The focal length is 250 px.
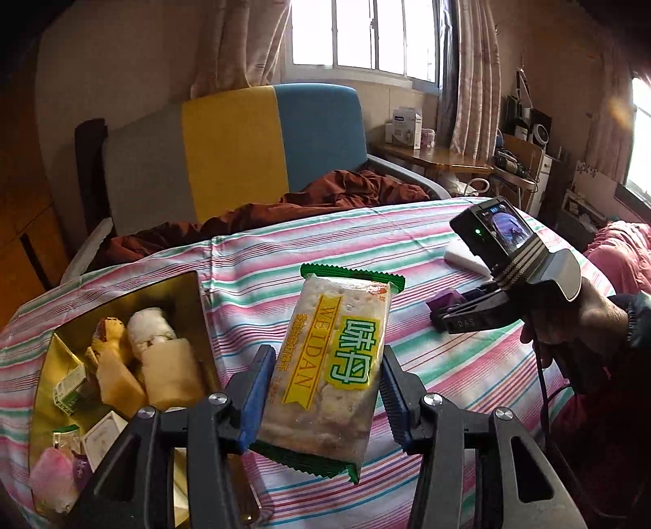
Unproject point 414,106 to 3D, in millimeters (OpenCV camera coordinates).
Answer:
(589, -1156, 1244)

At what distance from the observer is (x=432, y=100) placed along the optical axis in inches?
49.32

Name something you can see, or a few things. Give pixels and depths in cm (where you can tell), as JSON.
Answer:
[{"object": "open box", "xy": [45, 411]}, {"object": "cracker packet", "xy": [330, 370], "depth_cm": 9.9}]

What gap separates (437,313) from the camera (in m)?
0.28

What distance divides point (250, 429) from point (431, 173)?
1130 millimetres

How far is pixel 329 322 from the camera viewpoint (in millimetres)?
115

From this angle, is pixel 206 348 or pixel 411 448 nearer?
pixel 411 448

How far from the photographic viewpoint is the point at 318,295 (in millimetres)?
125

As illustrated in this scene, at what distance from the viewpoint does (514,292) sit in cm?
15.6

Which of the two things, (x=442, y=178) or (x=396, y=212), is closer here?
(x=396, y=212)

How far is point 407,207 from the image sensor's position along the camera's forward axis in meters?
0.56

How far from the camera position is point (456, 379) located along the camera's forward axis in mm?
222

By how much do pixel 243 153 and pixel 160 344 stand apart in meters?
0.84

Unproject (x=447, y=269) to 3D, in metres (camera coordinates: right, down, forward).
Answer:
(0.203, -0.025, 0.376)

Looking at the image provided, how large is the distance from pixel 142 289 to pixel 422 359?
1.146 feet

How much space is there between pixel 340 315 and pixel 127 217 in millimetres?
1061

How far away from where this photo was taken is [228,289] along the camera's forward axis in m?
0.34

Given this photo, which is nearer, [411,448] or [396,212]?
[411,448]
